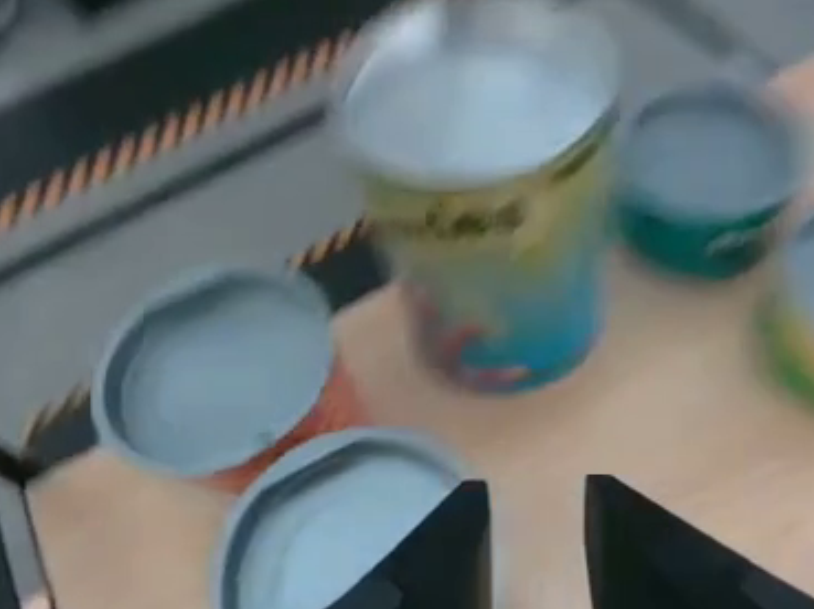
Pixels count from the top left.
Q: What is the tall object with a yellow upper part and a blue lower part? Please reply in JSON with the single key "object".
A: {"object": "can"}
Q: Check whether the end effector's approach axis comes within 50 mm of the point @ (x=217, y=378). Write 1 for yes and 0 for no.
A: 0
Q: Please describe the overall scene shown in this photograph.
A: Several cans with pale, silvery tops stand on a light, wood-coloured surface, with a taller, colourful one among shorter ones. The dark tips of a gripper are visible at the bottom, and grey and black structures with orange-striped edging lie behind the surface. The image is noticeably blurred.
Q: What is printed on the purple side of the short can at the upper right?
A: Its side is green, not purple.
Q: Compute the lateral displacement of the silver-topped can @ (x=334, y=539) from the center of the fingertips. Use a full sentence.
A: To be in line with the silver-topped can @ (x=334, y=539), the fingertips should slide 41 mm left.
